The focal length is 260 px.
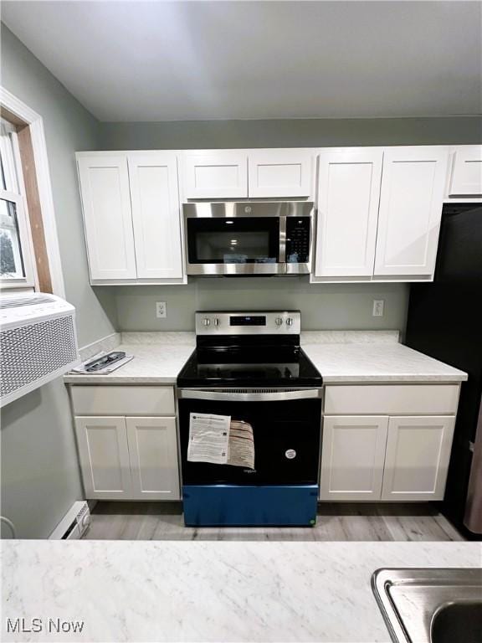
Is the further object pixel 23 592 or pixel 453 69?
pixel 453 69

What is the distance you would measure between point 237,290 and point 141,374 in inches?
36.8

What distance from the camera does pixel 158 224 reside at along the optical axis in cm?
171

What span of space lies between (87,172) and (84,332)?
100 centimetres

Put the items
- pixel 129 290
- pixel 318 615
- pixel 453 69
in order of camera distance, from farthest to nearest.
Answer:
pixel 129 290, pixel 453 69, pixel 318 615

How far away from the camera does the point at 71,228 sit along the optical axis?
1.60 metres

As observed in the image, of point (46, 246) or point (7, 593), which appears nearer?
point (7, 593)

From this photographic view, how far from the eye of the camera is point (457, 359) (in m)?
1.54

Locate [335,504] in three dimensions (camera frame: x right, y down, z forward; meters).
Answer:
(0.64, 1.24, 1.79)

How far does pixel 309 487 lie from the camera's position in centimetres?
154

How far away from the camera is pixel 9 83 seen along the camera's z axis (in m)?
1.18

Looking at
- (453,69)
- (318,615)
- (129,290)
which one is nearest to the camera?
(318,615)

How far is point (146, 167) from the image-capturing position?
1638 mm

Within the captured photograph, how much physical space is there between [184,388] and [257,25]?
1722 millimetres

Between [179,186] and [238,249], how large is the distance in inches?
21.6

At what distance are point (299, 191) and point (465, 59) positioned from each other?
98 cm

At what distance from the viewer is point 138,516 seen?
67.3 inches

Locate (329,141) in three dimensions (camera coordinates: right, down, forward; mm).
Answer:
(625, -1276, 1868)

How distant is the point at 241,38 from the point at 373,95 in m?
0.90

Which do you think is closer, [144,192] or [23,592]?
[23,592]

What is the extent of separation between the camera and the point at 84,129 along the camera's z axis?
5.63 feet

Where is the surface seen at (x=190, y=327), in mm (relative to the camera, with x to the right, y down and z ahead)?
(-406, 50, 2115)

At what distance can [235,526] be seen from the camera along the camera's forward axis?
162cm
